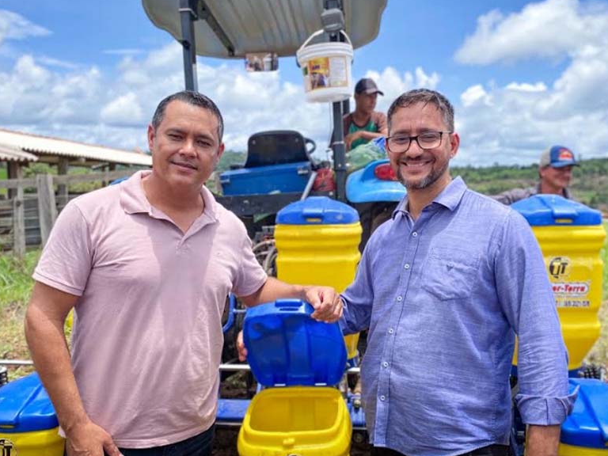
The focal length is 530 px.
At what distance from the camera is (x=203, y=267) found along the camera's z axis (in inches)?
66.5

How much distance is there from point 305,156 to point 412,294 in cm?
275

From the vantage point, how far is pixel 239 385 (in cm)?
399

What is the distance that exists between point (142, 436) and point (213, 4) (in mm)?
3320

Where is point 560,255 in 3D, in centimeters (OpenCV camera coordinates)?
(126, 13, 258)

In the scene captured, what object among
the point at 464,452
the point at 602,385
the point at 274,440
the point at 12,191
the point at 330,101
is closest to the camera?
the point at 464,452

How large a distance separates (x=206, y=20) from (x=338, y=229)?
226 cm

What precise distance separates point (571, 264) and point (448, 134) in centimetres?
135

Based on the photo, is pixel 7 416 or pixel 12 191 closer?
pixel 7 416

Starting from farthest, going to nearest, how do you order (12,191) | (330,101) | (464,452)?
1. (12,191)
2. (330,101)
3. (464,452)

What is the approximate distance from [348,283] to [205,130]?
4.65ft

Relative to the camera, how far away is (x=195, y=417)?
1686 mm

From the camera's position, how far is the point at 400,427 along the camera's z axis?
1.58 metres

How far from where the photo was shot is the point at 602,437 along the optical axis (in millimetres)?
1878

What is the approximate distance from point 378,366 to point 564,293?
142cm

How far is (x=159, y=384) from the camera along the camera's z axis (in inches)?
63.0

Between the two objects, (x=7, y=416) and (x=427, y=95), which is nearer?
(x=427, y=95)

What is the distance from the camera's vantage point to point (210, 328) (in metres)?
1.71

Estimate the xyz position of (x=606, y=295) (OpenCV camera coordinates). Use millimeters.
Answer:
(4006, 898, 6947)

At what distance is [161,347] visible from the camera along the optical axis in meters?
1.59

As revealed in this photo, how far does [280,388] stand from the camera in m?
2.12

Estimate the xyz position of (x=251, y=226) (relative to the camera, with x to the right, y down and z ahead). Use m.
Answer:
(-0.43, -0.02, 4.36)
